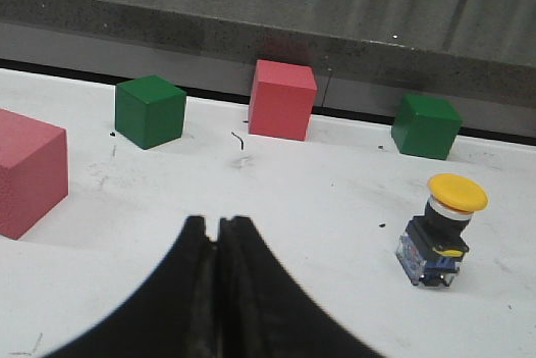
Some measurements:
Operator: Width of the smaller pink-red cube at pixel (283, 99) greater than 8 cm?
[A] No [B] Yes
Robot: [A]
Operator: What's nearer the camera in this picture, the green cube at pixel (426, 125) or the large pink-red cube at pixel (2, 170)?
[A] the green cube [B] the large pink-red cube
Robot: [B]
Operator: please estimate depth for the smaller pink-red cube at pixel (283, 99)
[A] 95.7 cm [B] 49.5 cm [C] 25.6 cm
Robot: [B]
